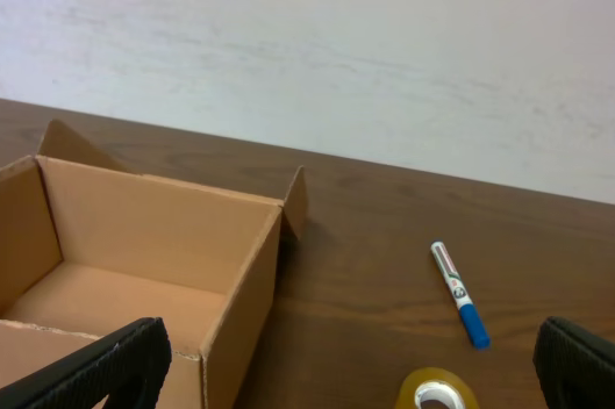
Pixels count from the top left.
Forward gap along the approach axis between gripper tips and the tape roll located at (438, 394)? 11.5cm
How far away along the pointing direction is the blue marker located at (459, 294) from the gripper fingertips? 21.8cm
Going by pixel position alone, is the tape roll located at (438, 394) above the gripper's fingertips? no
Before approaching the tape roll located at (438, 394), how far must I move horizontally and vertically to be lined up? 6.4cm to the right, 15.9cm down
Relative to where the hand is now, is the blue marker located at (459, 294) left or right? right
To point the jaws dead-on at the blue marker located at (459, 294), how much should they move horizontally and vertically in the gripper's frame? 10.5cm to the right, 15.0cm down
